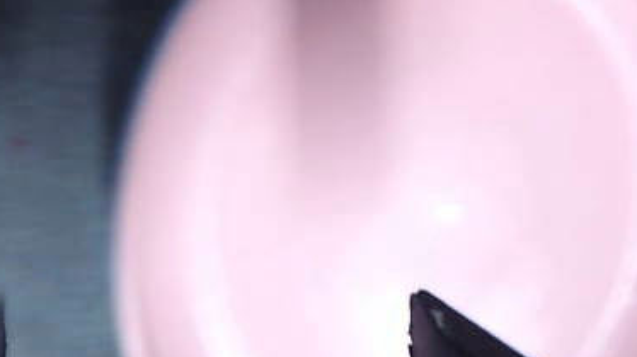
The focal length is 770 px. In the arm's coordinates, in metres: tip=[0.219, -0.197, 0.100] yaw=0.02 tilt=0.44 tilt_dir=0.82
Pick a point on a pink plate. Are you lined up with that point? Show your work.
Pink plate: pixel (452, 73)
Where the gripper would land: (116, 236)
Error right in the picture ≈ 0.093 m
Error up in the picture ≈ 0.041 m
Picture right, in the arm's axes = (cos(yaw), sin(yaw)) = (cos(0.02), sin(0.02)) = (1.000, 0.020)
Picture up, in the arm's axes = (-sin(yaw), cos(yaw)) = (-0.020, 1.000)
Move = error right * picture right + error up * picture up = 0.093 * (1.000, 0.020) + 0.041 * (-0.020, 1.000) = (0.092, 0.043) m
Target = tip + move = (0.219, -0.197) + (0.092, 0.043) = (0.311, -0.154) m
Distance to move = sqrt(0.092^2 + 0.043^2) = 0.102 m
Lined up (within 0.02 m)? 0.102 >= 0.02, so no
